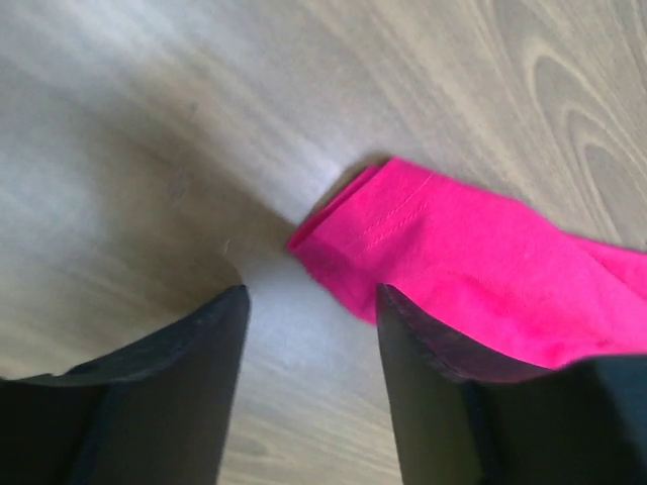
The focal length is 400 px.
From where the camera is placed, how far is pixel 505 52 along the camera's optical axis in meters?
0.159

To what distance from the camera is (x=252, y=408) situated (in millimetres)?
171

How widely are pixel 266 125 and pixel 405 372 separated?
0.090 meters

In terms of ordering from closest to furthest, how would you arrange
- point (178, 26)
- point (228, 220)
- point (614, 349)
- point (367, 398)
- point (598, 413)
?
point (598, 413)
point (178, 26)
point (228, 220)
point (367, 398)
point (614, 349)

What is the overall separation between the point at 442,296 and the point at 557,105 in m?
0.101

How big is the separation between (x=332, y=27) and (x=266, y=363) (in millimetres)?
130

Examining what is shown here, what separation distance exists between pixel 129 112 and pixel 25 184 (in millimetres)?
36

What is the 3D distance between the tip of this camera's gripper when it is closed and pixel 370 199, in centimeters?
4.3

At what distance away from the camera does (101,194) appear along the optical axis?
12.2 cm

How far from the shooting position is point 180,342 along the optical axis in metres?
0.090

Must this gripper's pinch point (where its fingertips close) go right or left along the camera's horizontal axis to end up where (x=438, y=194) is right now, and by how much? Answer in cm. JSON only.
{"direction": "right", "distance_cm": 5.2}

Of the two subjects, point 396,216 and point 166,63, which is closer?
point 166,63

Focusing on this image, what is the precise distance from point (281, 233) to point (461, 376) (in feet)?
0.317

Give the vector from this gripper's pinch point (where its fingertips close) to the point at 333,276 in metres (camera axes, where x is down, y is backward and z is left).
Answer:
(-0.005, -0.012, -0.009)

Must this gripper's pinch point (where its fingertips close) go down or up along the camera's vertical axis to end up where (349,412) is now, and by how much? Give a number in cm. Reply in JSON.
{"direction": "down", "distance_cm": 6.4}

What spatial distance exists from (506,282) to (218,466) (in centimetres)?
14.9

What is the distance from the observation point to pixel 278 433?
0.181 m

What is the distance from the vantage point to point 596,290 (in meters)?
0.219

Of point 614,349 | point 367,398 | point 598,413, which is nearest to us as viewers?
point 598,413

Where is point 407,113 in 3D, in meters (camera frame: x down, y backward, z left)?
(-0.052, -0.152, -0.031)

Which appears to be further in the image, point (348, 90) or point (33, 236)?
point (348, 90)

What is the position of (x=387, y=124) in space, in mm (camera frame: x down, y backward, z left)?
(-47, -150, -23)

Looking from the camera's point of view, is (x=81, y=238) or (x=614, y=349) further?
(x=614, y=349)

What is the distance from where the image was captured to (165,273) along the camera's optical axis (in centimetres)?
13.8

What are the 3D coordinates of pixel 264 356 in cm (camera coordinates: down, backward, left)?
(4.5, -16.4, 2.6)

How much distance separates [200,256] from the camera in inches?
5.52

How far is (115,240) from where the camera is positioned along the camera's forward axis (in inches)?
5.04
